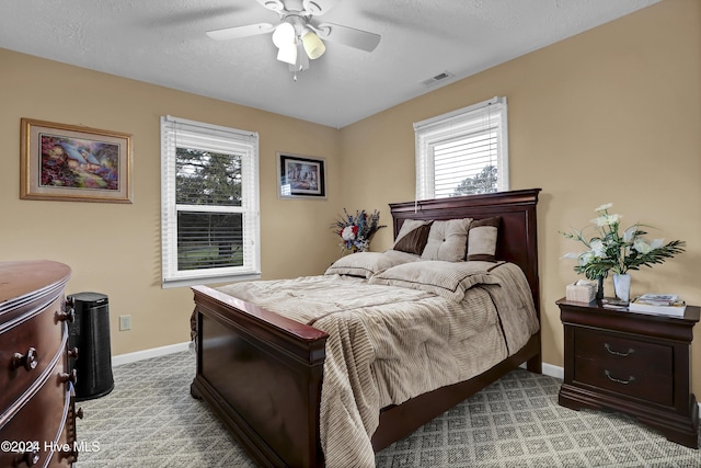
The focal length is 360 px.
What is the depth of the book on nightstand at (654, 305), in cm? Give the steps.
Endpoints: (630, 301), (686, 307)
True size: about 31.8 cm
Apparent size = sqrt((686 - 630)^2 + (307 - 301)^2) = 56 px
Depth = focal length * true size / apparent size = 360 * 31.8 / 56 = 204.4 cm
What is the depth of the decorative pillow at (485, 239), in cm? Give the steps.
Endpoints: (486, 218), (479, 260)
True size: about 35.8 cm
Apparent size = sqrt((486 - 479)^2 + (260 - 218)^2) = 43 px
Depth = focal length * true size / apparent size = 360 * 35.8 / 43 = 299.7 cm
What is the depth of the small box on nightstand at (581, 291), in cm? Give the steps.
Endpoints: (565, 291), (597, 291)
True size: about 21.0 cm
Apparent size = 597 - 565 = 32 px
Depth = focal length * true size / apparent size = 360 * 21.0 / 32 = 236.2 cm
